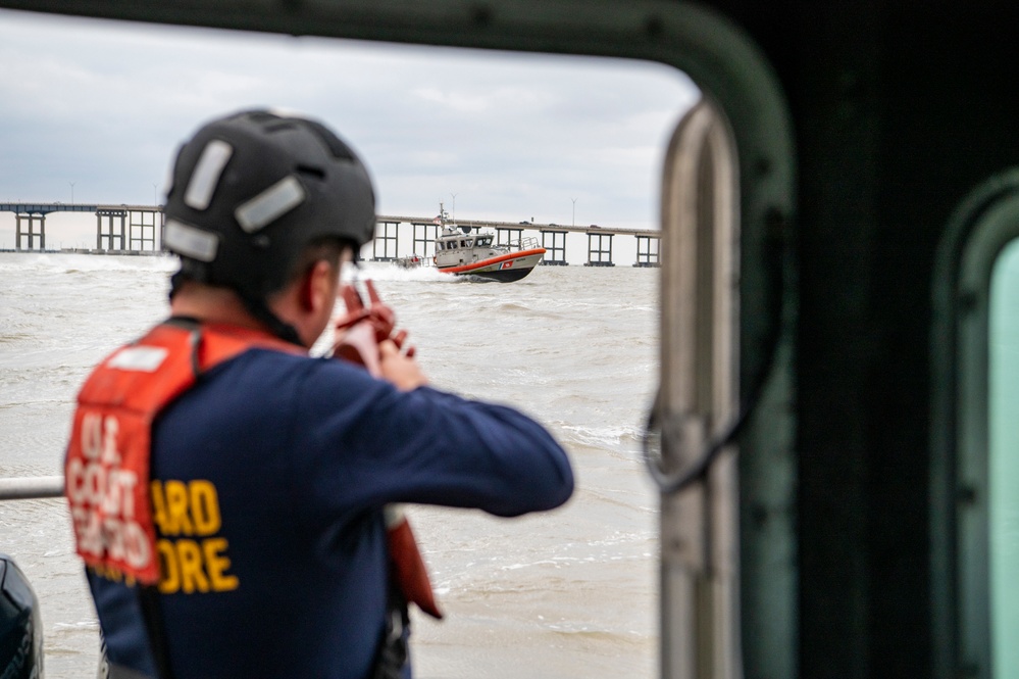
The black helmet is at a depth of two hundred fourteen centimetres.
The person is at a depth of two hundred three centimetres.
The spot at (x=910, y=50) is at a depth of two hundred ten centimetres.
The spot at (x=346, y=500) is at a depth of two hundred three centimetres.
